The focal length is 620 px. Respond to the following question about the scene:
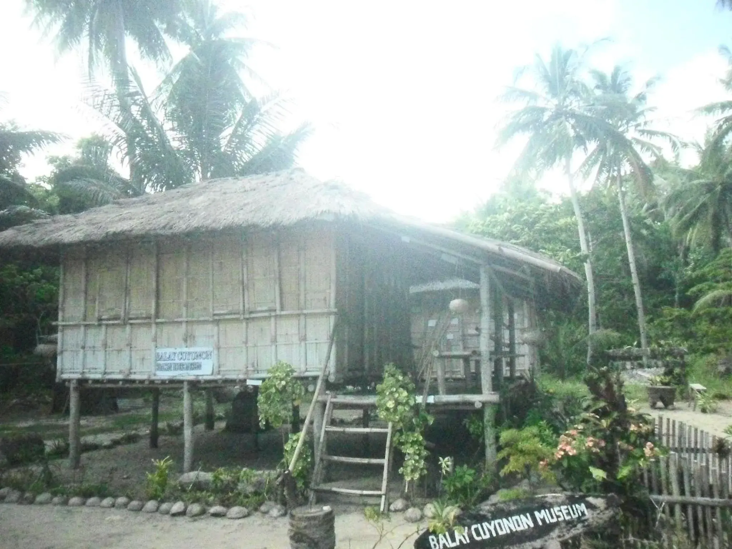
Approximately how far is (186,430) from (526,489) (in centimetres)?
492

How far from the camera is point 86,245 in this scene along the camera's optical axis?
9.33m

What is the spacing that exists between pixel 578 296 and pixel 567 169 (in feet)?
38.0

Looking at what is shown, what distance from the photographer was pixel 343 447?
36.6 ft

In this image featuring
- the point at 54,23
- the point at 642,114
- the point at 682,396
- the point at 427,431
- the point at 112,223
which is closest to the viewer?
the point at 112,223

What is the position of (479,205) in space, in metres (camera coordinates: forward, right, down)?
(27.19, 4.95, -3.02)

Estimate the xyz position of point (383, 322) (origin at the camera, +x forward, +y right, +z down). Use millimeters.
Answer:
(9930, 276, 760)

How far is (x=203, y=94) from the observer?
1805 cm

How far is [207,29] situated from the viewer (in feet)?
65.9

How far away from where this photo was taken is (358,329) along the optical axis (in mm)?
8977

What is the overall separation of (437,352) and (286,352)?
1965 millimetres

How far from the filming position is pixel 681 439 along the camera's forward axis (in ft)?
18.1

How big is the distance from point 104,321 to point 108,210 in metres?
1.96

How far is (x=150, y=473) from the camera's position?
9.16m

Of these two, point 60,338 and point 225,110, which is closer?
point 60,338

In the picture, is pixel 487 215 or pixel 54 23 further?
pixel 487 215

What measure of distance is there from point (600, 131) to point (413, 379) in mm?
14865

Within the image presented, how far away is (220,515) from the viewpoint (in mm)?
7199

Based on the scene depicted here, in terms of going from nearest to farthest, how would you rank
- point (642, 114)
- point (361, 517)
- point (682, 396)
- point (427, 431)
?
point (361, 517) → point (427, 431) → point (682, 396) → point (642, 114)

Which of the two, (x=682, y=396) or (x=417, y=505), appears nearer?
(x=417, y=505)

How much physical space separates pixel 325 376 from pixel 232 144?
11.8 metres

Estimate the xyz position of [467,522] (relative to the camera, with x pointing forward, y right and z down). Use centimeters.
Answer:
(423, 69, 168)

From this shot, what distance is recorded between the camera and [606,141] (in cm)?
2142
